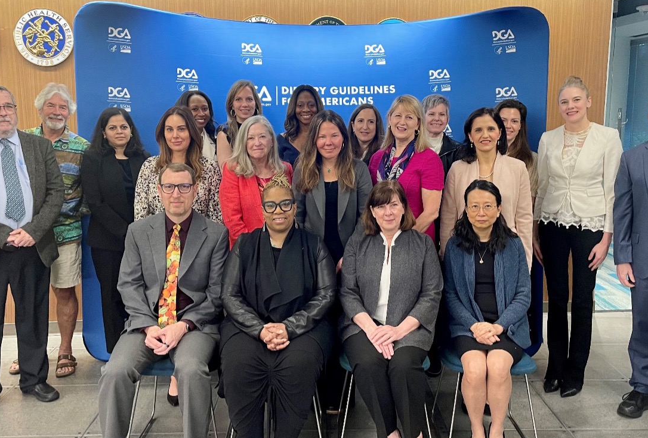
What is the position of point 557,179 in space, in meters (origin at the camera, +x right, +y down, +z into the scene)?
(1.35, -0.23, 3.55)

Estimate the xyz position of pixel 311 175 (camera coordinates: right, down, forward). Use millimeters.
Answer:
(-68, -232, 3304)

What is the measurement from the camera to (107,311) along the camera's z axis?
11.3 ft

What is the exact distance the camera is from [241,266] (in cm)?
298

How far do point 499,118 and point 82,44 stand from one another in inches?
100

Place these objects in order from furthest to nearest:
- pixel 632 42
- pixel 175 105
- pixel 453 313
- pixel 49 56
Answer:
pixel 632 42 → pixel 49 56 → pixel 175 105 → pixel 453 313

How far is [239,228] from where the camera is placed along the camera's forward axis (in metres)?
3.39

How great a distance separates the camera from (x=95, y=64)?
12.8 ft

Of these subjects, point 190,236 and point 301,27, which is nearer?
point 190,236

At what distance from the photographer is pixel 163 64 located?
160 inches

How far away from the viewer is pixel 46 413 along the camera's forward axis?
3464mm

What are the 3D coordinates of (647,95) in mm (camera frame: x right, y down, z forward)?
(4004, -1526, 7604)

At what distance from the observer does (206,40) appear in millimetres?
4159

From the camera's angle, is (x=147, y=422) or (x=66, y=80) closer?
(x=147, y=422)

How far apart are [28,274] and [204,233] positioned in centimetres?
123

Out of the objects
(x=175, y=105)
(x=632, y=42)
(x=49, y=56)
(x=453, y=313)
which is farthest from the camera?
(x=632, y=42)

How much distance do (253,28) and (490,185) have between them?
211cm

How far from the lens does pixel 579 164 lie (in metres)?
3.46

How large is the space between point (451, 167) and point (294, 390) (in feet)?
5.12

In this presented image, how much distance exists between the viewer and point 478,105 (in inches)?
170

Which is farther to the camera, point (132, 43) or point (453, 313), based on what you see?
point (132, 43)

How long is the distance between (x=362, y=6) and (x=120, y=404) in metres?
3.38

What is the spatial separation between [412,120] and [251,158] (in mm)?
904
